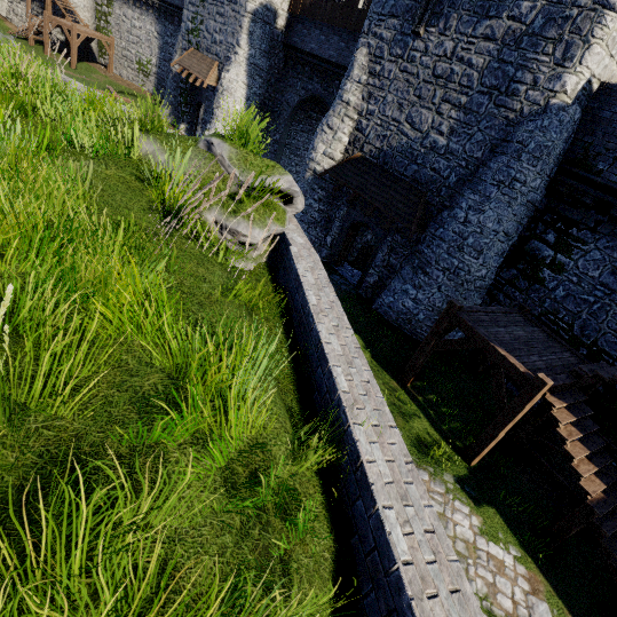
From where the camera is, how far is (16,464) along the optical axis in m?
2.08

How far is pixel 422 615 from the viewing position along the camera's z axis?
6.86 ft

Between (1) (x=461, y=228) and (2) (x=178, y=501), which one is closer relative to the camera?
(2) (x=178, y=501)

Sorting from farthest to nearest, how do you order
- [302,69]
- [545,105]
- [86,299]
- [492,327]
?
[302,69]
[545,105]
[492,327]
[86,299]

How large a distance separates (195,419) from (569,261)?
14147mm

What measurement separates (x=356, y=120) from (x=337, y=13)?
8552 millimetres

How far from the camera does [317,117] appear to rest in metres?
26.4

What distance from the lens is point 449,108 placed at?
44.9 ft

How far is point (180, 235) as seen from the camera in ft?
16.2

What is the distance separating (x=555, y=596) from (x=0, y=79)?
14745 millimetres

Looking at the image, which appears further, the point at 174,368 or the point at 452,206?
the point at 452,206

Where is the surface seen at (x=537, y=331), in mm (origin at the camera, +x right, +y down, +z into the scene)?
(7300, 743, 11316)

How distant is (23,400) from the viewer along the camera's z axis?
2.37 meters

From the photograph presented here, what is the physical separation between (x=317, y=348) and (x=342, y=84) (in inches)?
672

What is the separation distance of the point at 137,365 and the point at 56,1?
1853 inches

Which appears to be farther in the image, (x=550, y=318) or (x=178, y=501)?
(x=550, y=318)

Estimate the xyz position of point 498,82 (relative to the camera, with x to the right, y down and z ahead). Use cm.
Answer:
(644, -758, 1235)

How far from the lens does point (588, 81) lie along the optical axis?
11.0 m

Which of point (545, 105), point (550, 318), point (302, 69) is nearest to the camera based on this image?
point (545, 105)

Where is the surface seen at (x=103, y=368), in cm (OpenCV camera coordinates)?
(-158, 47, 289)

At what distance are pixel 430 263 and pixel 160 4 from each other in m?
35.1

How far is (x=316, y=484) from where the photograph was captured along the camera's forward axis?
3.08m

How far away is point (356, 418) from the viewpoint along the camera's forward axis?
3.27 metres
